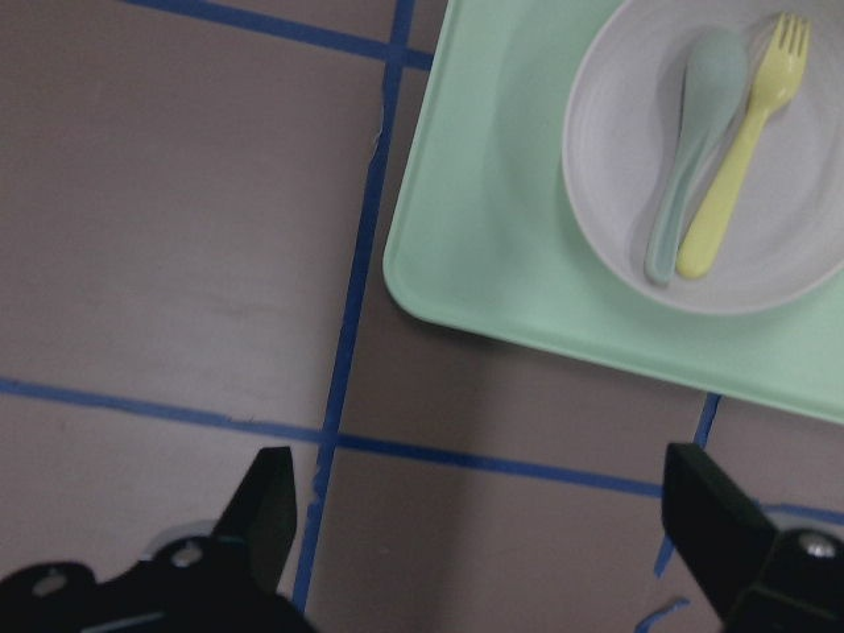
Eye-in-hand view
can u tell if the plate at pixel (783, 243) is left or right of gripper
Right
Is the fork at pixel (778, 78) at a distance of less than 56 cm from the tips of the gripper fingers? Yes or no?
Yes
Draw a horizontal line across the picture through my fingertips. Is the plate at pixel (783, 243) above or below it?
Above
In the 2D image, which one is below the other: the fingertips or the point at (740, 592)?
The point at (740, 592)
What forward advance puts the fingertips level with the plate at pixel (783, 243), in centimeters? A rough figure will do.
23 cm
